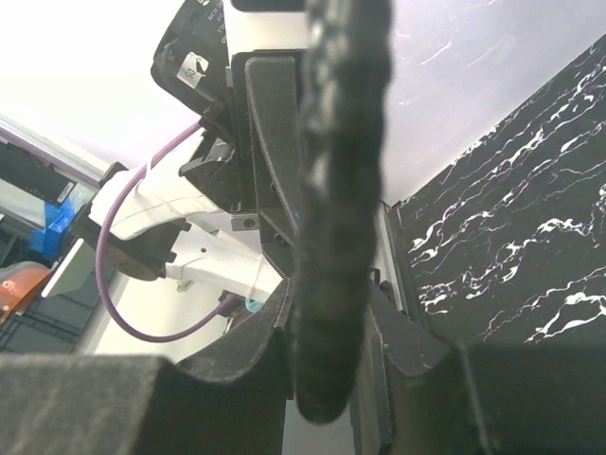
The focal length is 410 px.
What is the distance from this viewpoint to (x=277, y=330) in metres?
0.099

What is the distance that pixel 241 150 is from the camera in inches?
8.33

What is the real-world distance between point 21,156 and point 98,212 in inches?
17.53

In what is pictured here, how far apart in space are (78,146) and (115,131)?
0.253 ft

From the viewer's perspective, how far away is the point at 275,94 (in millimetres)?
181

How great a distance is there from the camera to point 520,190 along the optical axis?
54.7 centimetres

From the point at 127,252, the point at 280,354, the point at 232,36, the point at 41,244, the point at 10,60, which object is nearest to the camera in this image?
the point at 280,354

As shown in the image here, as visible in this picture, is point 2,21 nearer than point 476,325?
No

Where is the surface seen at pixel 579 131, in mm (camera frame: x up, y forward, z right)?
(127, 515, 365)

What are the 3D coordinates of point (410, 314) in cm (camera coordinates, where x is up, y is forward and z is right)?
(-12.9, 59.8, 16.0)

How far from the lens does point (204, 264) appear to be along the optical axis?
1.728 ft

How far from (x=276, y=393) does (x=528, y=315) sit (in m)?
0.448

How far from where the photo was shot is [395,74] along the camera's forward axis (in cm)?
67.6

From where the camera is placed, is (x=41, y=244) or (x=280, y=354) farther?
(x=41, y=244)

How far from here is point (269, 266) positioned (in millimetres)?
550

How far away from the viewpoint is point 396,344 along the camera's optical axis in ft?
0.278

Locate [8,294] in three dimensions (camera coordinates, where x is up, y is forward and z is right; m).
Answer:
(-0.340, 2.180, -1.493)

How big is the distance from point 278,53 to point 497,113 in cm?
60.4

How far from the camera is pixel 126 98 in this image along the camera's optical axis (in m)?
0.721

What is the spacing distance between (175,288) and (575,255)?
1660 millimetres

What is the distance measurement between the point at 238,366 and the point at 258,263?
18.63 inches

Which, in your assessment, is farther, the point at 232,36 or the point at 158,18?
the point at 158,18

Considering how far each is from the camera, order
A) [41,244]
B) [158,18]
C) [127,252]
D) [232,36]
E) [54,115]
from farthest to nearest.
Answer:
1. [41,244]
2. [54,115]
3. [158,18]
4. [127,252]
5. [232,36]
